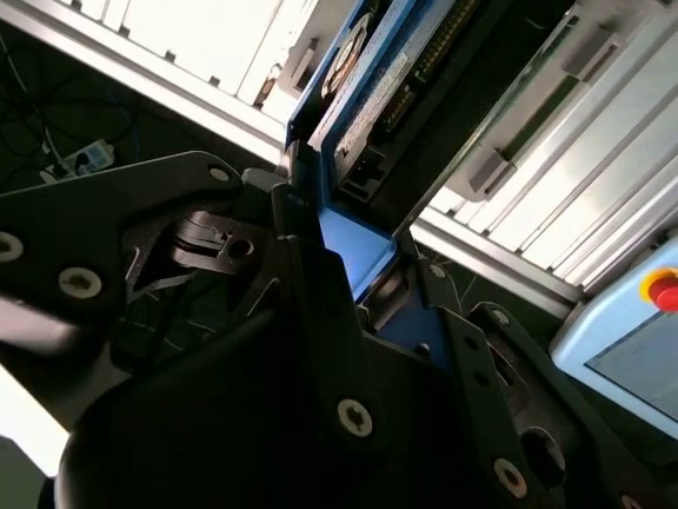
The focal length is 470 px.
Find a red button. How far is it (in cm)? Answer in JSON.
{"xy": [663, 291], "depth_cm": 39.1}
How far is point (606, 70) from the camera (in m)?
0.330
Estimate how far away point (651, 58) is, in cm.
35.3
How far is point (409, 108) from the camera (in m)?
0.126
